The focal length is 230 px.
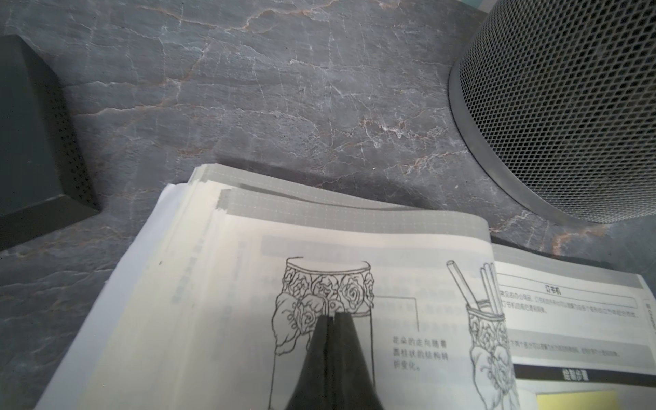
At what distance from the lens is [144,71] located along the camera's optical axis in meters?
0.163

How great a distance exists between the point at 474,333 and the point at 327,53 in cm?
22.4

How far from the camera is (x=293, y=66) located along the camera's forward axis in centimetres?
19.8

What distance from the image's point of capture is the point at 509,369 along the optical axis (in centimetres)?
9.8

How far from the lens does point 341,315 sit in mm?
90

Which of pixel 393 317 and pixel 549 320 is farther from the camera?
pixel 549 320

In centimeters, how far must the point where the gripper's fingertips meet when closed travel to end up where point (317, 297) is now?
1.5

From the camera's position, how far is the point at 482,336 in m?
0.100

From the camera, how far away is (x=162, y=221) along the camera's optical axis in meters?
0.115

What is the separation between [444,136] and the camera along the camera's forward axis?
21.2cm

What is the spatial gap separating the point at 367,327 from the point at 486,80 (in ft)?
0.670

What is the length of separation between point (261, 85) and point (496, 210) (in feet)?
0.713

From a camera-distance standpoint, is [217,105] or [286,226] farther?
[217,105]

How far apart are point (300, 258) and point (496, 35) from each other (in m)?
0.223

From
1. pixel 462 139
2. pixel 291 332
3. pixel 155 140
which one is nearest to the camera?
pixel 291 332

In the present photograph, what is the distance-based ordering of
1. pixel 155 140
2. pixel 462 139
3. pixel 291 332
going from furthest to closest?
pixel 462 139, pixel 155 140, pixel 291 332

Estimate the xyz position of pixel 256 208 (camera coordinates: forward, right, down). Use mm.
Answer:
(122, -39, 4)

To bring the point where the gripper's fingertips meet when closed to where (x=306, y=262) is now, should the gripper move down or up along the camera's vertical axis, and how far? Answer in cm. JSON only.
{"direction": "up", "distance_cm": 2.1}

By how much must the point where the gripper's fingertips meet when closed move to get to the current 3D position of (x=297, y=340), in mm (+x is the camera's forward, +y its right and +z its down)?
(6, -15, 7)

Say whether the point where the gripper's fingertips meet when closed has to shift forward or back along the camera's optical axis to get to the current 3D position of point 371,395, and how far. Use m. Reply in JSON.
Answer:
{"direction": "back", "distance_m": 0.035}

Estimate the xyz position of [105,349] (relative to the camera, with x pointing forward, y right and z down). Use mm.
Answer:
(93, -91, 57)

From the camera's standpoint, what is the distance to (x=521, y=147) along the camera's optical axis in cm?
17.7

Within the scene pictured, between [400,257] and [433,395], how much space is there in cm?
5.2

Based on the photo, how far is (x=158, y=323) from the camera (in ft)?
0.319

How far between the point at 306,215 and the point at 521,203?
19.7 cm

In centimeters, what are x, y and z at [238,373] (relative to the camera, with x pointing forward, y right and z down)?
(9.5, -3.8, 6.8)

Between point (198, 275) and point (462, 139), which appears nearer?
point (198, 275)
